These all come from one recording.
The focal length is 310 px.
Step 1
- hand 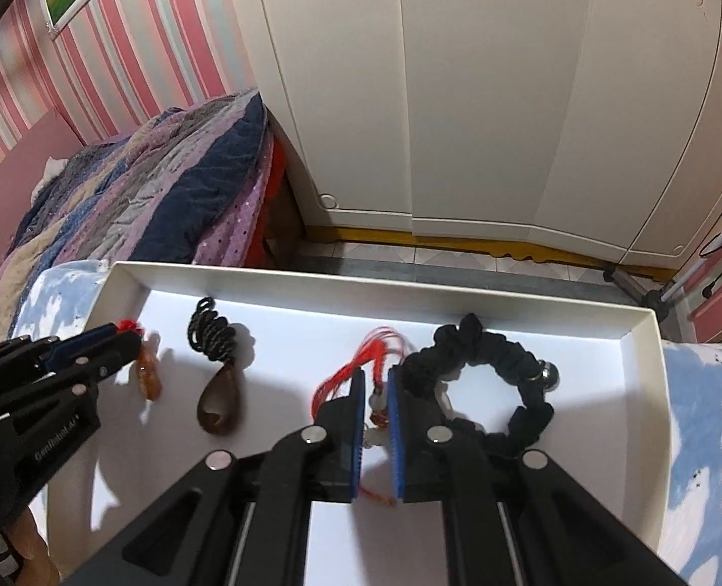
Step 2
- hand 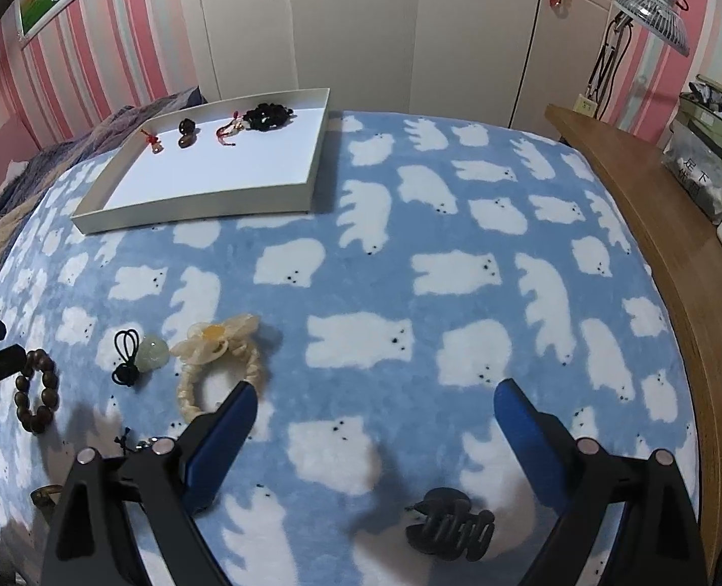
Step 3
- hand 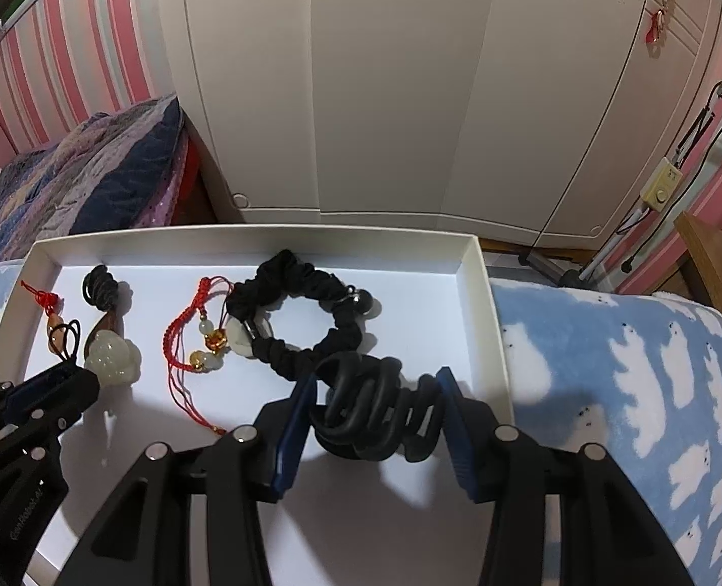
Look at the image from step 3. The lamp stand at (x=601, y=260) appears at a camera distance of 843 mm.
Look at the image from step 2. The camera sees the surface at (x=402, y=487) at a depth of 163 mm.
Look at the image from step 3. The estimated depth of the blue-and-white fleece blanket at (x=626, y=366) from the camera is 144 mm.
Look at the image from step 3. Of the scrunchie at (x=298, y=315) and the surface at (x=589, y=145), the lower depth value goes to the scrunchie at (x=298, y=315).
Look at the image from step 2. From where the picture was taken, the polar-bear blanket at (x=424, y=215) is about 278 mm away.
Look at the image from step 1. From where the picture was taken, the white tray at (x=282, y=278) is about 142 mm away.
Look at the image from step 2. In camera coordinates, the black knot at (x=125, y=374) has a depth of 183 mm.
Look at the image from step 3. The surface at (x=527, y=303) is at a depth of 169 mm.
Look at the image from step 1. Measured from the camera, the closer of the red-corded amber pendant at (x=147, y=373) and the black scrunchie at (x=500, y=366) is the black scrunchie.
